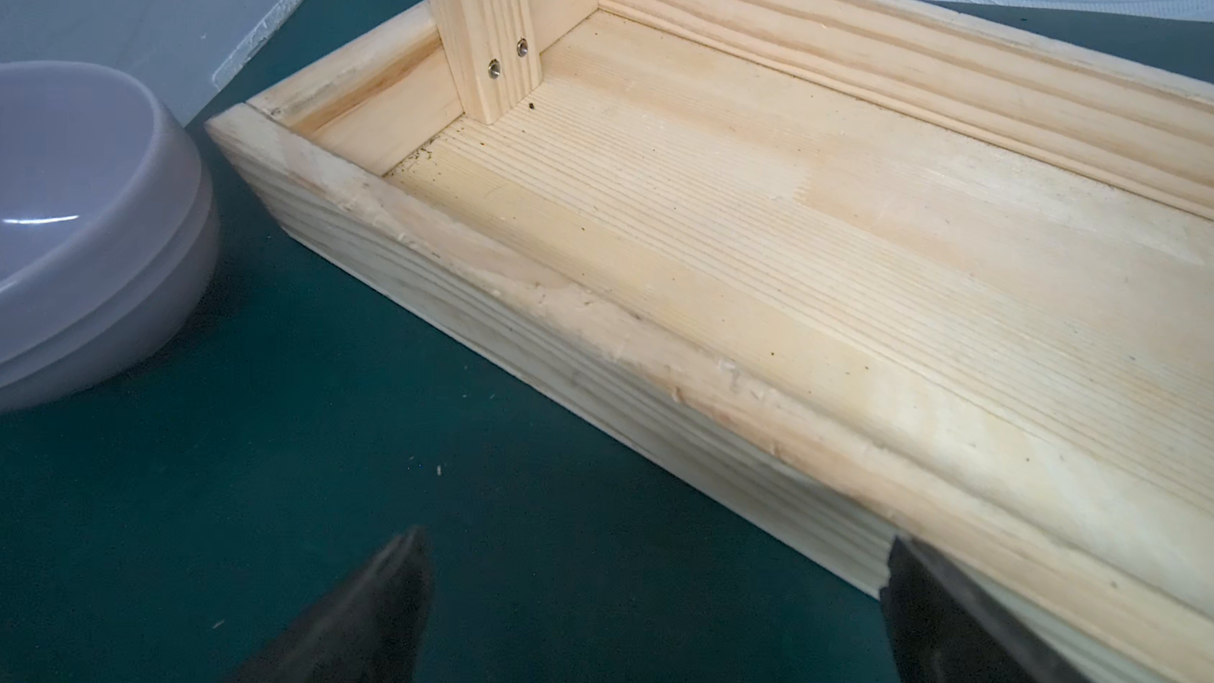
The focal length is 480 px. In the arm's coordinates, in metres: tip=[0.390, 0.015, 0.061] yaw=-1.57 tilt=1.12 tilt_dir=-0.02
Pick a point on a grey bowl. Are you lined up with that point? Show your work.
Grey bowl: pixel (123, 290)
Where the gripper would land if it went straight down: (653, 607)
Gap right in the image: about -0.155 m
Gap up in the image: about 0.069 m
Image right, in the arm's axes = (cos(yaw), sin(yaw)) = (cos(-1.57), sin(-1.57)) = (0.001, -1.000)
Image up, in the arm's axes = (-sin(yaw), cos(yaw)) = (1.000, 0.001)
Move = gap right * image right + gap up * image up = -0.155 * (0.001, -1.000) + 0.069 * (1.000, 0.001) = (0.069, 0.155) m
Goal = tip + move = (0.390, 0.015) + (0.069, 0.155) = (0.459, 0.170) m
Length of the move = sqrt(0.069^2 + 0.155^2) = 0.170 m
Lined up (within 0.02 m)? 0.170 >= 0.02, so no
